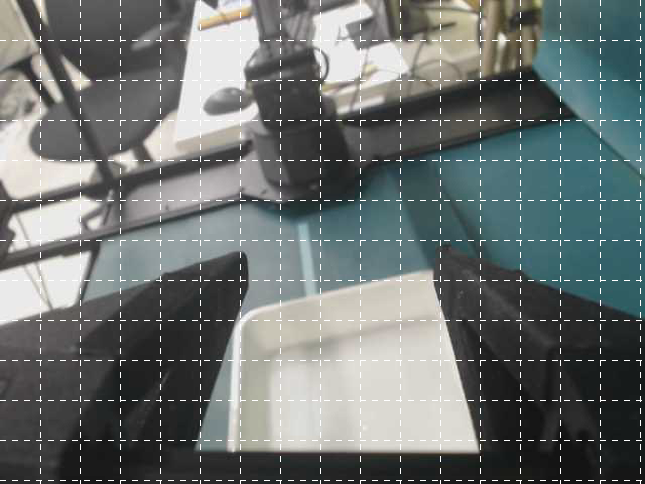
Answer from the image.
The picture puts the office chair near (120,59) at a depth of 89 in.
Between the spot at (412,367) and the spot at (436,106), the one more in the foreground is the spot at (412,367).
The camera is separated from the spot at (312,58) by 33 in.
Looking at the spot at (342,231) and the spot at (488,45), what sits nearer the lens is the spot at (342,231).
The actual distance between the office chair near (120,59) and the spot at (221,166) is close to 57 in.
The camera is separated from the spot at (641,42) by 29 in.
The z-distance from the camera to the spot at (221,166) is 40 in.
